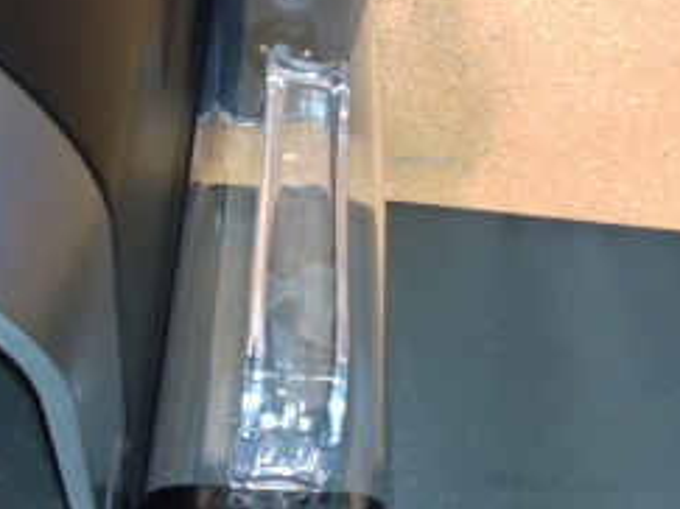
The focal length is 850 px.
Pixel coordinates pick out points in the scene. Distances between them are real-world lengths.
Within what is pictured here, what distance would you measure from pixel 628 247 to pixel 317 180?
0.396 metres

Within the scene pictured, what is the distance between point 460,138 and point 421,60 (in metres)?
0.070

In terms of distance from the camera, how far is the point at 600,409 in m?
0.524

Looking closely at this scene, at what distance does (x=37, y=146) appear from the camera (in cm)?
12.0

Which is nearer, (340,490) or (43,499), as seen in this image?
(43,499)

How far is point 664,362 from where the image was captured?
55.0 cm

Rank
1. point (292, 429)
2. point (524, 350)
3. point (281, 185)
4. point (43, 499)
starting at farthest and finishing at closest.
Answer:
point (524, 350)
point (281, 185)
point (292, 429)
point (43, 499)

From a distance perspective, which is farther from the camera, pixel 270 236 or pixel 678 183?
pixel 678 183

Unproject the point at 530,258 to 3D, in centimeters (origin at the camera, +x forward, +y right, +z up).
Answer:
(57.7, 12.9, -0.3)

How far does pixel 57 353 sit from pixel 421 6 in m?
0.365

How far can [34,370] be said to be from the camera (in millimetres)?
118

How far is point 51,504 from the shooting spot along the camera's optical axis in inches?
6.44

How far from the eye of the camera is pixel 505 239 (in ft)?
1.910

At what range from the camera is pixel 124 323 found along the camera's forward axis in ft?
0.582

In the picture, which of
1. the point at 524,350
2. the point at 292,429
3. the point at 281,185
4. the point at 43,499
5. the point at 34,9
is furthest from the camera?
the point at 524,350

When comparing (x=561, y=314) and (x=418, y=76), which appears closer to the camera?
(x=418, y=76)

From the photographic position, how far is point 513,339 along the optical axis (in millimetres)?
541

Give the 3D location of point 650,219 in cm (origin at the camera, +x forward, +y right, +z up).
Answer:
(59.6, 21.8, 2.4)

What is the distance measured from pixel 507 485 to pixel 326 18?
0.916 feet

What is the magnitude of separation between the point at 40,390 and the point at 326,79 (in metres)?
0.181

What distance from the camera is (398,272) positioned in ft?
1.811

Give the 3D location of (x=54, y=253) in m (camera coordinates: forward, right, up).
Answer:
(0.120, -0.040, 0.000)

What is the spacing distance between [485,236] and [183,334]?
347 mm
